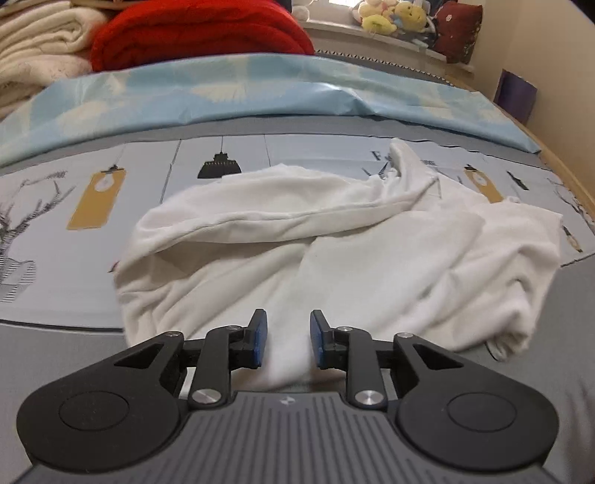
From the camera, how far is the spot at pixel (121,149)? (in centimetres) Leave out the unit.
36.4
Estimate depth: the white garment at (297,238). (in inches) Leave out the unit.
9.2
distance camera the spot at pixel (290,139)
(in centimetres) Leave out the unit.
40.7
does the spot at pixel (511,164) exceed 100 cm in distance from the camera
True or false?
False
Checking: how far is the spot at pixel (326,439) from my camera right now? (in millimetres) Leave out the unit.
47
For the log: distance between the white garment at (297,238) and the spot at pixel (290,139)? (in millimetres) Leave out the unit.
236
